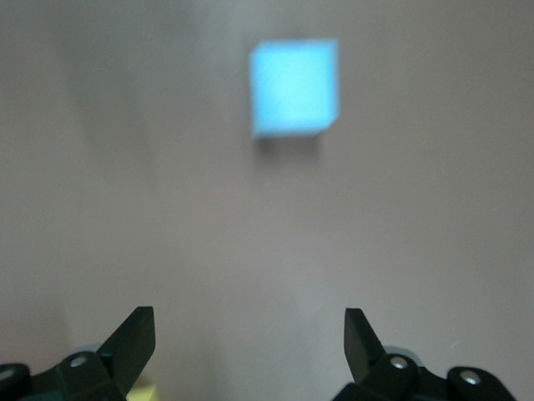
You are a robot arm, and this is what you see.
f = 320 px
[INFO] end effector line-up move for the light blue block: Right: 29 millimeters, up: 153 millimeters.
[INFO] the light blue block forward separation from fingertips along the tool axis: 93 millimeters.
